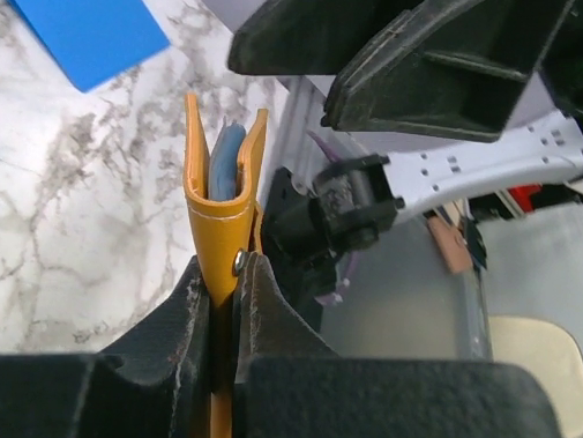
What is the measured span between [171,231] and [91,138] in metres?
0.11

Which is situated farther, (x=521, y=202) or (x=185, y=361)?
(x=521, y=202)

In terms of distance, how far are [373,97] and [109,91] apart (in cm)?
39.3

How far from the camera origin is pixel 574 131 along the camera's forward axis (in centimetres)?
49.3

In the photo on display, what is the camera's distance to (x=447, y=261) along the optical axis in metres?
0.93

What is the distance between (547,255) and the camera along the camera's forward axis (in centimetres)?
249.3

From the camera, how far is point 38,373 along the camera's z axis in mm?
32

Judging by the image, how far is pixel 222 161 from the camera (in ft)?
0.38

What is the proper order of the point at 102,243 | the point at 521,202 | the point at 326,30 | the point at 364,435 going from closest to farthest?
the point at 364,435
the point at 326,30
the point at 102,243
the point at 521,202

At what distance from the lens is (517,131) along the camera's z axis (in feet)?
1.64

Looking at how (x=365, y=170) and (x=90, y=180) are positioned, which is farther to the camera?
(x=365, y=170)

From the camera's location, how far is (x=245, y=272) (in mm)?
119

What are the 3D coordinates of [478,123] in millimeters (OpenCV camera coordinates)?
(67, -35, 183)

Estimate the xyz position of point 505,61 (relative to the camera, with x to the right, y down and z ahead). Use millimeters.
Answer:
(72, -53, 172)

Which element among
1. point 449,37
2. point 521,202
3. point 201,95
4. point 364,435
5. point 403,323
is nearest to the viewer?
point 364,435

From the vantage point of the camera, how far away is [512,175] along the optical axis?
0.49 m

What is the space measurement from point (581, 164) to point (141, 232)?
412mm

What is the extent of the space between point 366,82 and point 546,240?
271.6 centimetres

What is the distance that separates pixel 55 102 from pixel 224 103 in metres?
0.23

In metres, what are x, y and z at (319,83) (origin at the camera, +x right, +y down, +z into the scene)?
(0.042, -0.213, 0.785)

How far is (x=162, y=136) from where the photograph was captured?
503mm

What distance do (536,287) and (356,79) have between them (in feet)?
8.45

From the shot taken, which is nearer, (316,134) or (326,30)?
(326,30)
